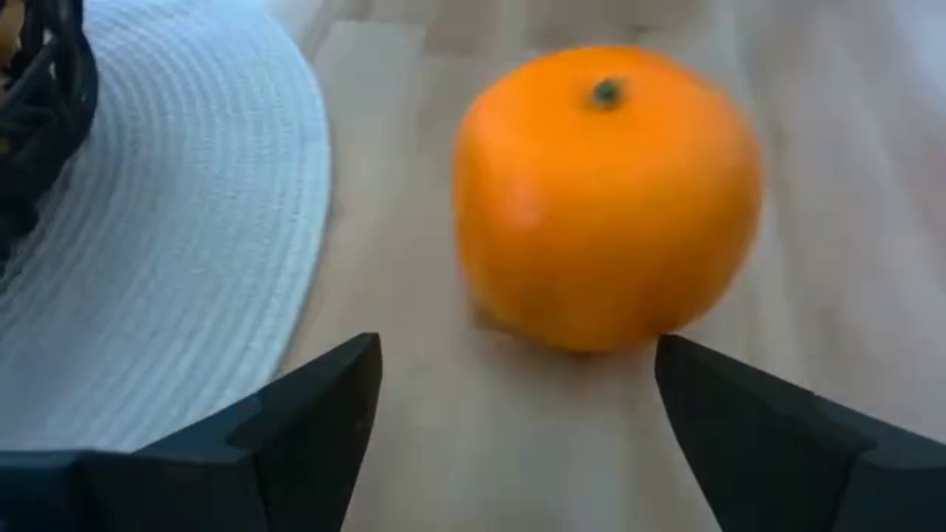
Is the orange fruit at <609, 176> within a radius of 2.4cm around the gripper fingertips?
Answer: nope
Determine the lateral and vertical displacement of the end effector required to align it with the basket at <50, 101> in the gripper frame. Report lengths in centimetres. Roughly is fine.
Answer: 13cm left, 5cm up
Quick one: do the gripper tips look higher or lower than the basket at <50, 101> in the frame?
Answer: lower
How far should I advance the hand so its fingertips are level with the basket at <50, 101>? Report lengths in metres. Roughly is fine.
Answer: 0.05m
